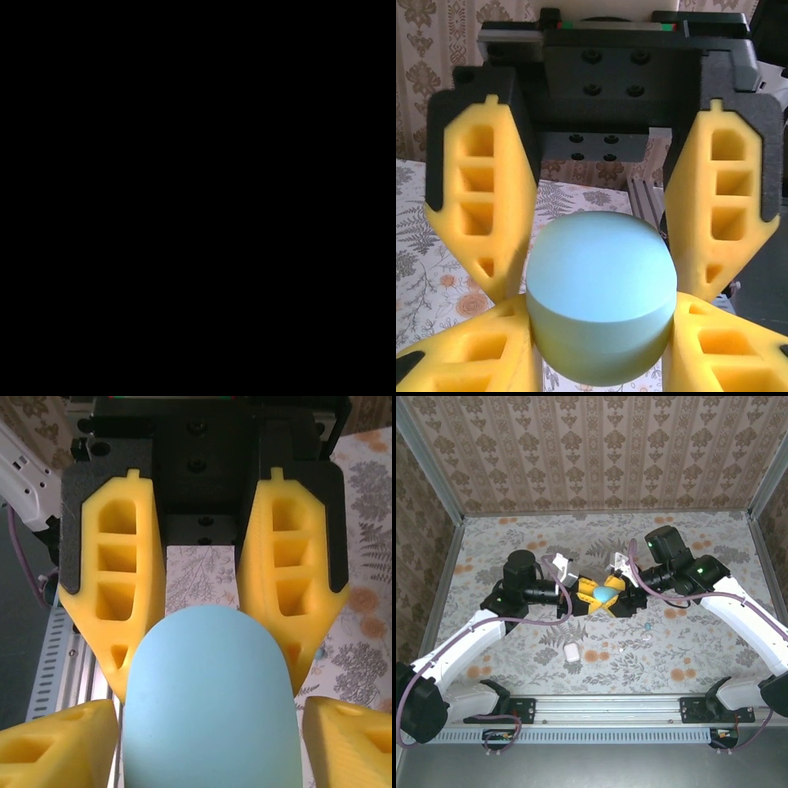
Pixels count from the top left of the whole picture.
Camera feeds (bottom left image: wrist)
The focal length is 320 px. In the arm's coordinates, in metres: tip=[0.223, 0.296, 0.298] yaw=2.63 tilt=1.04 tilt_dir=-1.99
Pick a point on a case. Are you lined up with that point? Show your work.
Case: pixel (208, 699)
Going straight down, the gripper lands at: (210, 713)
Gap right in the picture ≈ 0.004 m
Gap up in the picture ≈ -0.003 m
Picture right, in the arm's axes = (cos(yaw), sin(yaw)) = (cos(2.63), sin(2.63)) = (-0.872, 0.490)
Picture up, in the arm's axes = (-sin(yaw), cos(yaw)) = (-0.490, -0.872)
Move = gap right × picture right + gap up × picture up = 0.004 × (-0.872, 0.490) + (-0.003) × (-0.490, -0.872) = (-0.002, 0.005) m
Goal = tip + move = (0.223, 0.296) + (-0.002, 0.005) = (0.221, 0.301) m
Length of the move = √((-0.002)² + 0.005²) = 0.005 m
Lined up (within 0.02 m)? 0.005 < 0.02, so yes
